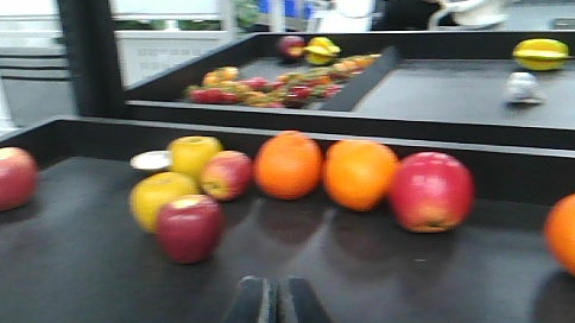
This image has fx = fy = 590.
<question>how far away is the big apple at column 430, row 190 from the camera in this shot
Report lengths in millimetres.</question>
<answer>675 millimetres</answer>
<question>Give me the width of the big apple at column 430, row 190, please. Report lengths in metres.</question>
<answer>0.099 metres</answer>
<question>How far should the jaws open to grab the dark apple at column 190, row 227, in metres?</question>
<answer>0.076 metres</answer>
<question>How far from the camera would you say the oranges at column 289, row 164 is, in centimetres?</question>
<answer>79.6 centimetres</answer>
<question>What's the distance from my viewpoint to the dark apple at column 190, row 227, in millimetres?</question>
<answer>658 millimetres</answer>
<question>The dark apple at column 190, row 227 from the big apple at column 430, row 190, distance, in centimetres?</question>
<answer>27.7 centimetres</answer>
